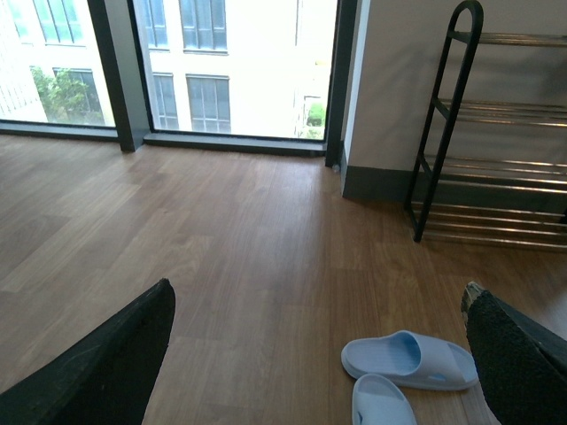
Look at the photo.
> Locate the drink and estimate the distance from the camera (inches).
Drink not visible
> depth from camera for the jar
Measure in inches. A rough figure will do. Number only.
Jar not found
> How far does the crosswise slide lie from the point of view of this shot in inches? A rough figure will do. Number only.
25
